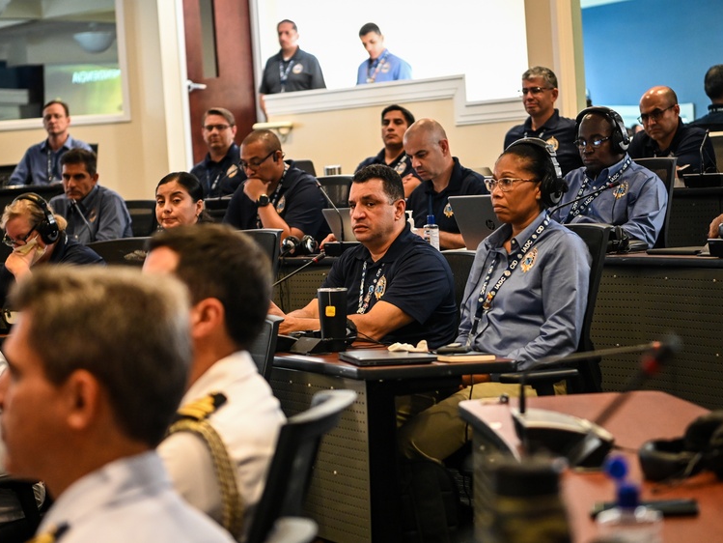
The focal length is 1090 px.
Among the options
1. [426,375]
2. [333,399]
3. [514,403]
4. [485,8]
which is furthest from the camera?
[485,8]

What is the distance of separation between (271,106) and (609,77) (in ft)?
19.6

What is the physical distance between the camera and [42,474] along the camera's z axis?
4.04 ft

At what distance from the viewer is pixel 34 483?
2.87 m

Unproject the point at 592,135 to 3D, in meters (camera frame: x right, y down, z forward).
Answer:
(1.05, -0.62, 4.92)

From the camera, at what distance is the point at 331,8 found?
11.9 metres

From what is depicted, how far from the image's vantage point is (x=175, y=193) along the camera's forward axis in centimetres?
522

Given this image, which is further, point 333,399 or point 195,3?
point 195,3

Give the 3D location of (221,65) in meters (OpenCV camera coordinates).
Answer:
(-1.27, -1.88, 9.93)

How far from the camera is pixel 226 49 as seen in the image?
9.99 metres

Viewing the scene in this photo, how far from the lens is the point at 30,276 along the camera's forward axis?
1.23m

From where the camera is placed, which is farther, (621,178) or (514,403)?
(621,178)

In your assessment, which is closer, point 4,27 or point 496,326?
point 496,326

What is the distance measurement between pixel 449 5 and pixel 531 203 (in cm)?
855

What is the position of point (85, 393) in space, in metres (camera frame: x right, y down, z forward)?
(-0.30, 0.13, 1.18)

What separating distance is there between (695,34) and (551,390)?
10.8 m

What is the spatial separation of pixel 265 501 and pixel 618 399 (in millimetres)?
692

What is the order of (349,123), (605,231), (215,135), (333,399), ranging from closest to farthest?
(333,399) < (605,231) < (215,135) < (349,123)

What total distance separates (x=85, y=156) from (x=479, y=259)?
3.59 metres

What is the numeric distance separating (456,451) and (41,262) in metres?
2.44

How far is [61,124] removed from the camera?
8.41 metres

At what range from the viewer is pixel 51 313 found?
3.85ft

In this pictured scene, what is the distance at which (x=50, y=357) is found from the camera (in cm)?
117
